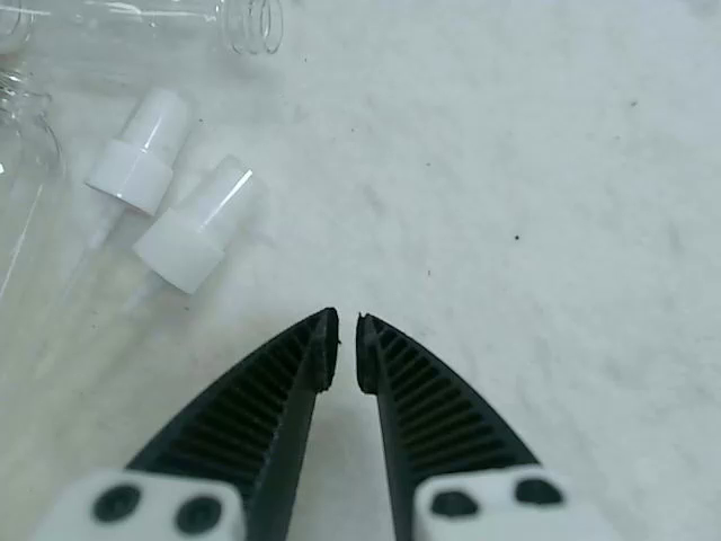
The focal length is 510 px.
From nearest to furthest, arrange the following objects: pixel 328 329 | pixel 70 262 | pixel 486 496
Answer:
pixel 486 496 < pixel 328 329 < pixel 70 262

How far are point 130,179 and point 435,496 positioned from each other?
0.137 m

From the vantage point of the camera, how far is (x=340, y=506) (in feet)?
0.485

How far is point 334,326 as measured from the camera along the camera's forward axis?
13.5 cm

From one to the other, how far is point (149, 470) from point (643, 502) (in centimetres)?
12.5

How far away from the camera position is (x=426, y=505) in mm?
74

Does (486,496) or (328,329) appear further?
(328,329)

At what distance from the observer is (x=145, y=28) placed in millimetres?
194

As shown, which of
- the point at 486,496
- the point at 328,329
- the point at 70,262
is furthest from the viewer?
the point at 70,262

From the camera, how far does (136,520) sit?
0.226ft

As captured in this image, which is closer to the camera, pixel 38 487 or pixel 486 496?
pixel 486 496

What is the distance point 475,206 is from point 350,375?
6.5 centimetres

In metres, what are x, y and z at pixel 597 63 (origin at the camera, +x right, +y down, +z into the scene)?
(0.072, -0.066, 0.163)

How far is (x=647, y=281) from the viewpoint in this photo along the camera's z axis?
0.483 ft

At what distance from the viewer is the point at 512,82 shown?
0.546ft

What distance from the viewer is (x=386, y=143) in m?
0.169

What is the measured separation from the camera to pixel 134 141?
6.51 inches

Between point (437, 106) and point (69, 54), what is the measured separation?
0.476 feet

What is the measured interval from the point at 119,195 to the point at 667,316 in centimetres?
16.7

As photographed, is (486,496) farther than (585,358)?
No

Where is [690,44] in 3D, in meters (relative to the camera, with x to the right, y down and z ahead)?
(0.101, -0.072, 0.160)

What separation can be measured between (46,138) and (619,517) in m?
0.228

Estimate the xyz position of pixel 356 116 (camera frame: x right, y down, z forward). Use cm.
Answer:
(-0.5, -5.2, 17.3)
